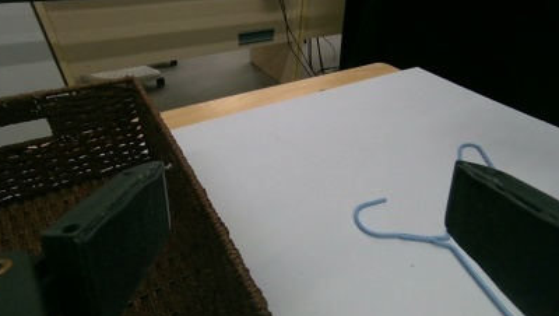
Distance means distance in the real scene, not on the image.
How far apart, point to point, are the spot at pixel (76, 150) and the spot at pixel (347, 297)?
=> 0.321 m.
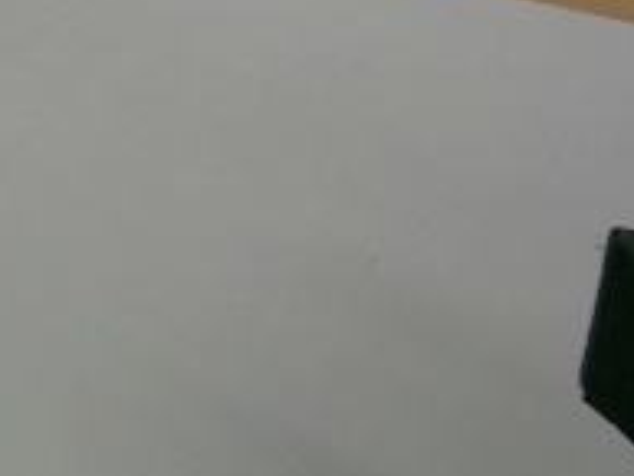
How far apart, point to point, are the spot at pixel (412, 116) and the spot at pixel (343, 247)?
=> 0.090 m.
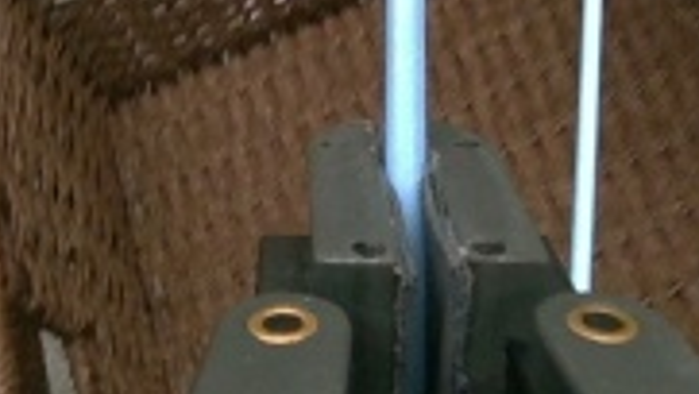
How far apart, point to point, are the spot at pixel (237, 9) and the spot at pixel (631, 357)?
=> 0.323 m.
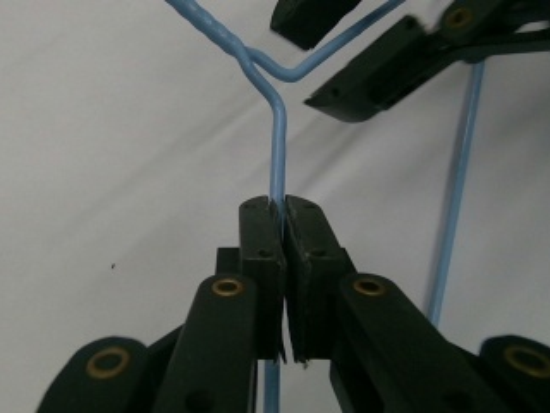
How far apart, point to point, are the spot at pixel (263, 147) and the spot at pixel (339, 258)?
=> 0.121 m.
